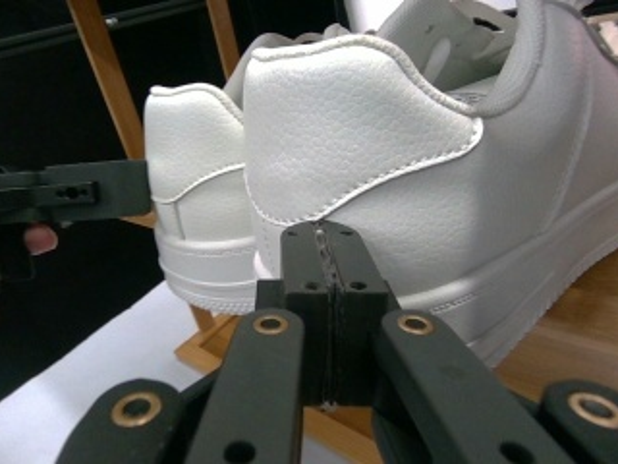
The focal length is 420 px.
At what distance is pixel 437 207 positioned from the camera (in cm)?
9.9

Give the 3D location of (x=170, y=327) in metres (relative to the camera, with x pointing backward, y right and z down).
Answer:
(-0.504, -0.169, 0.117)

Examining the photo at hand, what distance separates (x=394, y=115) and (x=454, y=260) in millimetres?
37

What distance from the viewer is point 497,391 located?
0.06 metres

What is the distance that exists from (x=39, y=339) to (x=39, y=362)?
7.2cm

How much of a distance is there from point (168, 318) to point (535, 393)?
15.73 inches

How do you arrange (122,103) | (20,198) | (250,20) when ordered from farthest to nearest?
(250,20) > (122,103) > (20,198)

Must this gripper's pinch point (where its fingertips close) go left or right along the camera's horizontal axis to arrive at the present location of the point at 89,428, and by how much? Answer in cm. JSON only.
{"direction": "left", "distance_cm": 2.8}

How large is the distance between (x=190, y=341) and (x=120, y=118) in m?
0.25

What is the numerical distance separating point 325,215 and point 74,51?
1225mm

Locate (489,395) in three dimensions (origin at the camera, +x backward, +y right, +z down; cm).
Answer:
(-5.6, 2.3, 2.1)

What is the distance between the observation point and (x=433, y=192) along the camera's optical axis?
9.8 centimetres

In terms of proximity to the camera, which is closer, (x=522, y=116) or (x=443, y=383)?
(x=443, y=383)

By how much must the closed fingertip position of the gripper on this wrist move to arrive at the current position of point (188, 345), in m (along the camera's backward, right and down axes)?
(-0.345, -0.136, 0.119)

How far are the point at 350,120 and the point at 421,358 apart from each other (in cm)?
5.3

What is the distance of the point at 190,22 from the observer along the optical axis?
1.27 meters

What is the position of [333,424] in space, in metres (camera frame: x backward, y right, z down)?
(-0.340, 0.019, 0.155)

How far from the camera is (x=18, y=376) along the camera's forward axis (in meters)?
1.10

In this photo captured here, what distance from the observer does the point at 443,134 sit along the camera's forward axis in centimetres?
9.5

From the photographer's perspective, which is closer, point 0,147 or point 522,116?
point 522,116

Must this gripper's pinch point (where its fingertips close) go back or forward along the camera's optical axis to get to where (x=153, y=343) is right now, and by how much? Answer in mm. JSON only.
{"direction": "forward", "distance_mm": 372}

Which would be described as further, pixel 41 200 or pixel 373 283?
pixel 41 200

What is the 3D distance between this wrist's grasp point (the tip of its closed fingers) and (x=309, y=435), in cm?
27.6

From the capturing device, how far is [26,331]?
1.09m

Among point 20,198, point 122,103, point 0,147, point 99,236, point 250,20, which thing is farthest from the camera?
point 250,20

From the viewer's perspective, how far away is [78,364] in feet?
1.58

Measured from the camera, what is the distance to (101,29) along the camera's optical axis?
1.089ft
